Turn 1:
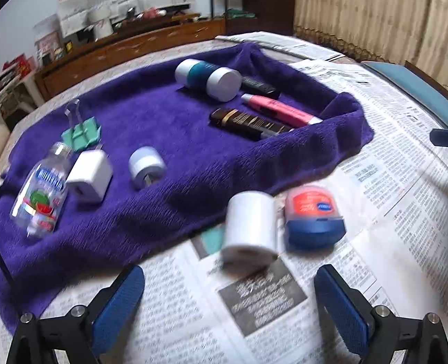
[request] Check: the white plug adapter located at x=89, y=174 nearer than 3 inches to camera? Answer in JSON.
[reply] {"estimate": false}
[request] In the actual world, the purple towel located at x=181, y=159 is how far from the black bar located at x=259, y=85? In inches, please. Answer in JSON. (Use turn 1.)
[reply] {"estimate_in": 5.2}
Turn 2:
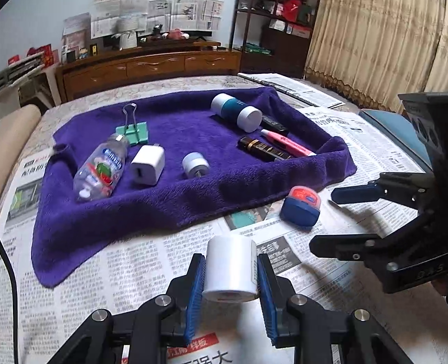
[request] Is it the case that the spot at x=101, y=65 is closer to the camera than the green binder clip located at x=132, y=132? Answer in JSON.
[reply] {"estimate": false}
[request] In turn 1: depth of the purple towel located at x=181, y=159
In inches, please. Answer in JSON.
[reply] {"estimate_in": 6.4}
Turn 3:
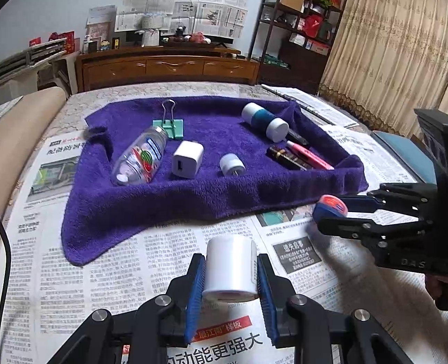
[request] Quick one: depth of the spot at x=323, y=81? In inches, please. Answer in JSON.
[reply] {"estimate_in": 99.0}
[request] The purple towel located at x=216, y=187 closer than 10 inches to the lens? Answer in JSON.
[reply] {"estimate": true}
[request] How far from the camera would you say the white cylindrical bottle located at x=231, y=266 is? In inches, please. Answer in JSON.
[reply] {"estimate_in": 3.8}
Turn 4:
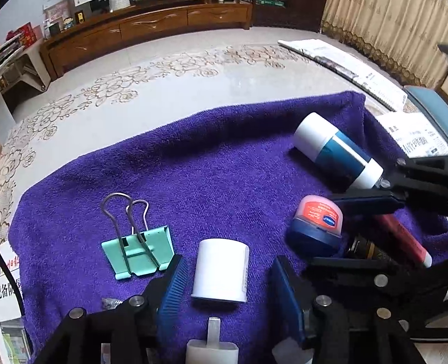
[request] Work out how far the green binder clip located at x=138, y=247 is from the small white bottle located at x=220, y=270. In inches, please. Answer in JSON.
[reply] {"estimate_in": 2.0}
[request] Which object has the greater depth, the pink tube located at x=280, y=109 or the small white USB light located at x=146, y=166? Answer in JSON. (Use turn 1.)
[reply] {"estimate": "pink tube"}
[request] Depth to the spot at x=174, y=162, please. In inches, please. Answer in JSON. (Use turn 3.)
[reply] {"estimate_in": 8.4}
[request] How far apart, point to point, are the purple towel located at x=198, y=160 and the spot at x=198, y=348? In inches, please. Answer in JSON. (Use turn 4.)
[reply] {"estimate_in": 5.1}
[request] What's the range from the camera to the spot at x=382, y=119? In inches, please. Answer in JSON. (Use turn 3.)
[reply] {"estimate_in": 73.8}
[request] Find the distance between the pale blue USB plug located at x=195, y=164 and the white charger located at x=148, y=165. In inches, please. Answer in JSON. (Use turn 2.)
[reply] {"estimate_in": 1.8}
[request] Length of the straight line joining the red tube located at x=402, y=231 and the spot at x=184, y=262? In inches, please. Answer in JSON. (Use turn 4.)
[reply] {"estimate_in": 6.8}
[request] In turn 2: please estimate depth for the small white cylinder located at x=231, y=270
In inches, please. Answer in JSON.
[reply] {"estimate_in": 3.7}
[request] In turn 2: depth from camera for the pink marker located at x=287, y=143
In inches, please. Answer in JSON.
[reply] {"estimate_in": 10.5}
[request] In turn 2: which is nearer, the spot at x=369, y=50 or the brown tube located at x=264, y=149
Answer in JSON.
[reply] {"estimate": "brown tube located at x=264, y=149"}
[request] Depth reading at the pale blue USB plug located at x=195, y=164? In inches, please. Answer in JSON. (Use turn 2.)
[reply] {"estimate_in": 7.8}
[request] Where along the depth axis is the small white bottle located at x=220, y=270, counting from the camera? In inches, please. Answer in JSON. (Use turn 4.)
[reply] {"estimate_in": 3.8}
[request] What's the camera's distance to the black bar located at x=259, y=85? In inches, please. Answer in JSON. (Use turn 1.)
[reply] {"estimate_in": 8.7}
